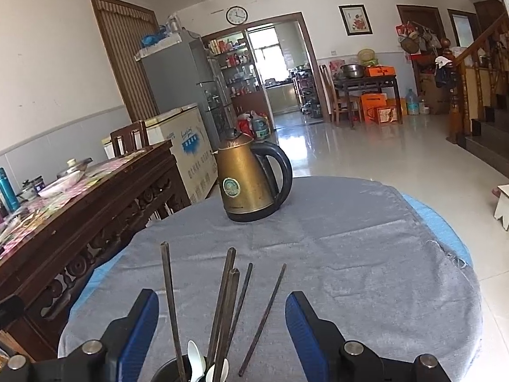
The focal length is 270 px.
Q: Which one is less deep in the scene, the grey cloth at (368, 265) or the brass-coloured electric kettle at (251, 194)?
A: the grey cloth
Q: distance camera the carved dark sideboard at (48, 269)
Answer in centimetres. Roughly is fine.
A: ~54cm
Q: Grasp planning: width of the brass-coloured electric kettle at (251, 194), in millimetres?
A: ~189mm
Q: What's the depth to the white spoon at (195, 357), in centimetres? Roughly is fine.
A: ~25cm
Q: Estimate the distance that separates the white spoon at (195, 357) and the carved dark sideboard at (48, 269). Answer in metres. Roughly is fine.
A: ~0.48m
